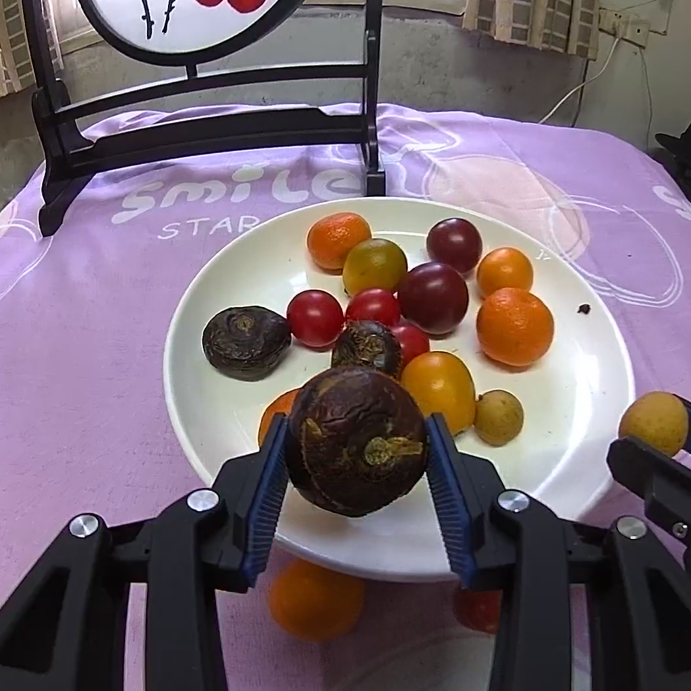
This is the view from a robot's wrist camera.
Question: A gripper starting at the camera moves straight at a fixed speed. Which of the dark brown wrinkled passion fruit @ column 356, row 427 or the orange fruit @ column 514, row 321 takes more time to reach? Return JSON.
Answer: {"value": "the orange fruit"}

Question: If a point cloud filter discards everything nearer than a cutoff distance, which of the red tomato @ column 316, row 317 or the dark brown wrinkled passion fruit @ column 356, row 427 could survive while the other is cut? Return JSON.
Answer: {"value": "the red tomato"}

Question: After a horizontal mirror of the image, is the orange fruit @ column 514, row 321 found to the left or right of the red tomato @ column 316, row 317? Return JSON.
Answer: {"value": "left"}

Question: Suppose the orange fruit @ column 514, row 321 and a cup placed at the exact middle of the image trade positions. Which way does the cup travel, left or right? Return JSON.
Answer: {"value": "right"}

